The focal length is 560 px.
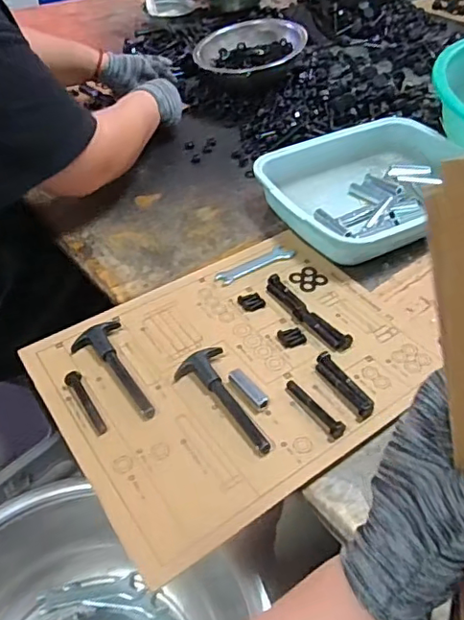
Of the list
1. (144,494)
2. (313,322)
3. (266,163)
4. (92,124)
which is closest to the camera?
(144,494)

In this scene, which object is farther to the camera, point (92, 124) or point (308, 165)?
point (308, 165)

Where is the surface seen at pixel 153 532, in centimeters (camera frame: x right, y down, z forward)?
(-6.3, 18.0, 47.9)

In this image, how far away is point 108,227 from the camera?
2.639 feet

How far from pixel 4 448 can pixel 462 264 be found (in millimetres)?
1373

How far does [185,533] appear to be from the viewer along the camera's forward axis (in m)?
0.479

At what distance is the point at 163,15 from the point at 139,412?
125.8 cm

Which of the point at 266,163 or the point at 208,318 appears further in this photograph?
the point at 266,163

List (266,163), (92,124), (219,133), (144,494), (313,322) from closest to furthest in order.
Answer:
(144,494)
(313,322)
(92,124)
(266,163)
(219,133)

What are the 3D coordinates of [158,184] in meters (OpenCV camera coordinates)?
(-0.117, -0.200, 0.888)

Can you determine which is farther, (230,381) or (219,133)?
(219,133)

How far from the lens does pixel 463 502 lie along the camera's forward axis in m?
0.257

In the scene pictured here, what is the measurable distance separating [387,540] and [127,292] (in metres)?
0.490

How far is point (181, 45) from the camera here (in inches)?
49.83

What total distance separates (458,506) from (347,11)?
1.476 metres

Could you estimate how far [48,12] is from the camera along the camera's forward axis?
5.378ft

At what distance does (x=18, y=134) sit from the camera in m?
0.661

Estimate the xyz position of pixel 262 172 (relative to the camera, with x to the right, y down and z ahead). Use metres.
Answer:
(0.043, -0.197, 0.791)

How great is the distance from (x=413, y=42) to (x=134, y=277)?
1047 millimetres

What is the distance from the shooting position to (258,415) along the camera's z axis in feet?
1.829

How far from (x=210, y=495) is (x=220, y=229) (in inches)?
15.69

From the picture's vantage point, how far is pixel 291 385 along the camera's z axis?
58.1 cm

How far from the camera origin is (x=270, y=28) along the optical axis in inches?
42.22
